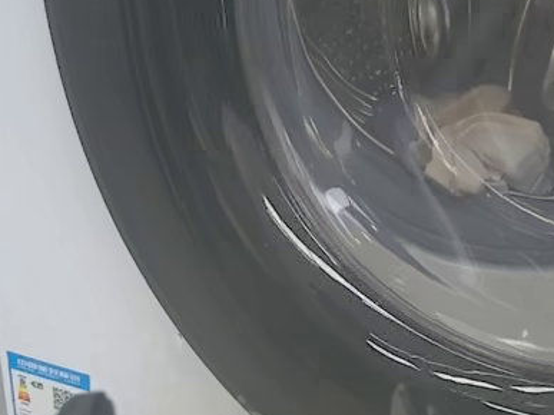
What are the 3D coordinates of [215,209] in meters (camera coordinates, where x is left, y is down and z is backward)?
(0.032, 0.002, -0.380)

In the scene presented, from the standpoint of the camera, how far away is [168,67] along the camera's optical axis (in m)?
0.349

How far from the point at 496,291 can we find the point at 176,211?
19.4 cm

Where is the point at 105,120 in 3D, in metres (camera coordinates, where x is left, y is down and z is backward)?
(0.087, -0.043, -0.363)

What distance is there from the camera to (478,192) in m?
0.432

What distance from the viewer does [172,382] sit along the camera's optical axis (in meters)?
0.486

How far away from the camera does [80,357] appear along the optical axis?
49.1 centimetres

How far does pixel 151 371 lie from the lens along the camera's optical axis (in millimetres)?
484

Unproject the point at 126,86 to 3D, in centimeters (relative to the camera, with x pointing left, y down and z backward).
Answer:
(7.3, -5.9, -35.2)

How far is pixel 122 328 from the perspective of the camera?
0.469m

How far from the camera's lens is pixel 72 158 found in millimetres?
408

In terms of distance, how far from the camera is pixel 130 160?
0.371m

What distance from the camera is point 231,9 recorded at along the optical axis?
0.354 m
